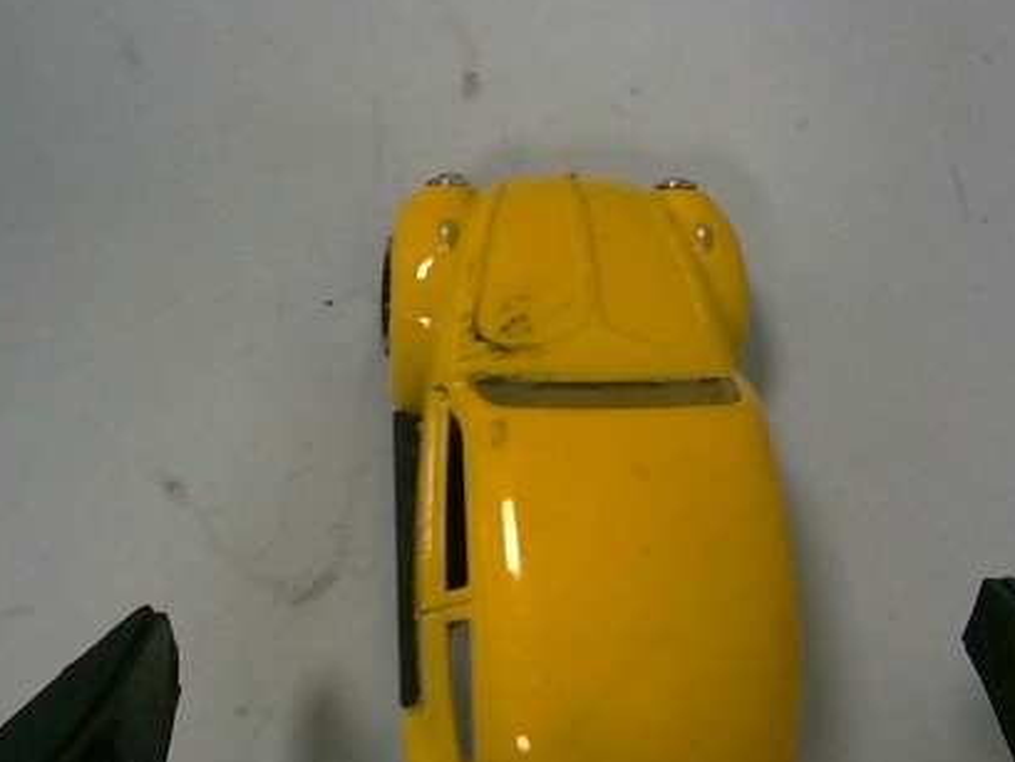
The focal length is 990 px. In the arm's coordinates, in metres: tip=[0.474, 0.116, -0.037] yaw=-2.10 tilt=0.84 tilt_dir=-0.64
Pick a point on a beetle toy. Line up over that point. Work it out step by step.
Beetle toy: at (599, 582)
Where the gripper would land: (530, 615)
Error right in the picture: about 0.004 m
Error up in the picture: about 0.003 m
Picture right, in the arm's axes = (cos(yaw), sin(yaw)) = (cos(-2.10), sin(-2.10)) = (-0.505, -0.863)
Picture up, in the arm's axes = (-sin(yaw), cos(yaw)) = (0.863, -0.505)
Move = error right * picture right + error up * picture up = 0.004 * (-0.505, -0.863) + 0.003 * (0.863, -0.505) = (0.001, -0.005) m
Goal = tip + move = (0.474, 0.116) + (0.001, -0.005) = (0.475, 0.111) m
Distance to move = sqrt(0.001^2 + (-0.005)^2) = 0.005 m
Lined up before moving (within 0.02 m)? 0.005 < 0.02, so yes
